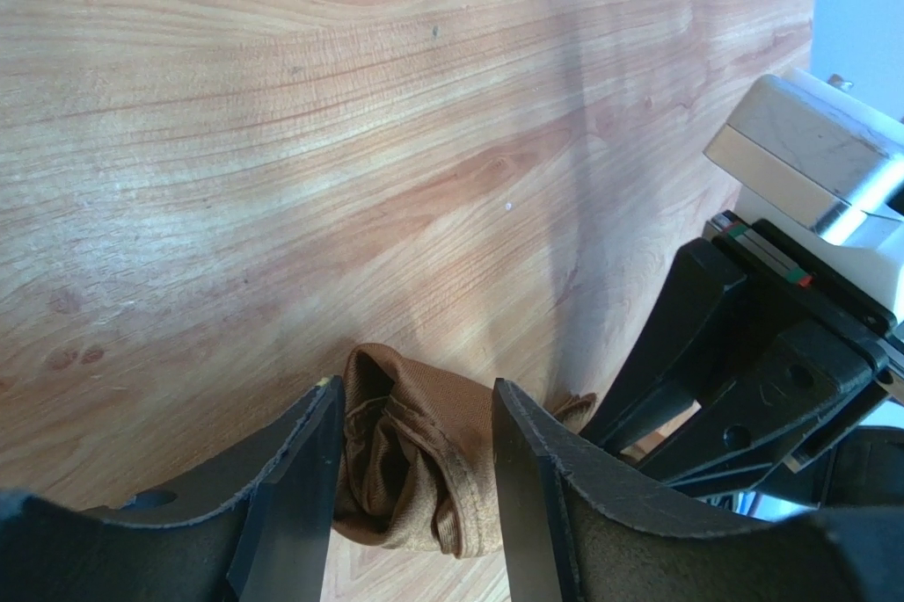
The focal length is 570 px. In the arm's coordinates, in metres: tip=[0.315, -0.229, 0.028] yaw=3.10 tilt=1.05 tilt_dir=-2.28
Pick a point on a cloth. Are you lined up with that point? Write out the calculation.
Cloth: at (418, 495)
Spot straight below the gripper: (408, 392)
Gap right in the image ≈ -0.007 m
Gap up in the image ≈ -0.023 m
Image right, in the arm's axes = (cos(yaw), sin(yaw)) = (cos(3.10), sin(3.10)) = (-0.999, 0.042)
Image up, in the arm's axes = (-sin(yaw), cos(yaw)) = (-0.042, -0.999)
Move = gap right * image right + gap up * image up = -0.007 * (-0.999, 0.042) + (-0.023) * (-0.042, -0.999) = (0.008, 0.023) m
Goal = tip + move = (0.315, -0.229) + (0.008, 0.023) = (0.323, -0.206) m
Distance to move = sqrt(0.008^2 + 0.023^2) = 0.024 m
Lined up (within 0.02 m)? 0.024 >= 0.02, so no
